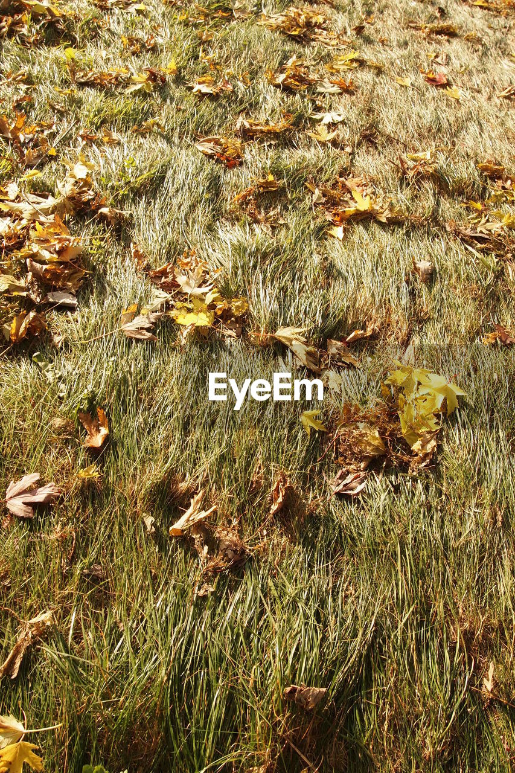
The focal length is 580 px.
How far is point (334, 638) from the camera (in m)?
0.908
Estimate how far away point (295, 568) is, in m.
0.968
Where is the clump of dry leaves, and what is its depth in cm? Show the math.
Position in the image: (393, 426)
Edge pixels: (329, 482), (448, 380)
Apparent size = sqrt((448 - 329)^2 + (482 - 380)^2) = 157 px
Physical size: about 30.6 cm
Depth = focal length * physical size / apparent size = 580 * 30.6 / 157 = 113.0 cm
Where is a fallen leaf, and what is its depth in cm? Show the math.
Position in the image: (191, 516)
Edge pixels: (171, 535), (205, 491)
Apparent size = sqrt((205 - 171)^2 + (535 - 491)^2) = 56 px
Physical size: about 9.5 cm
Depth = focal length * physical size / apparent size = 580 * 9.5 / 56 = 98.4 cm
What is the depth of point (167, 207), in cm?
149.1
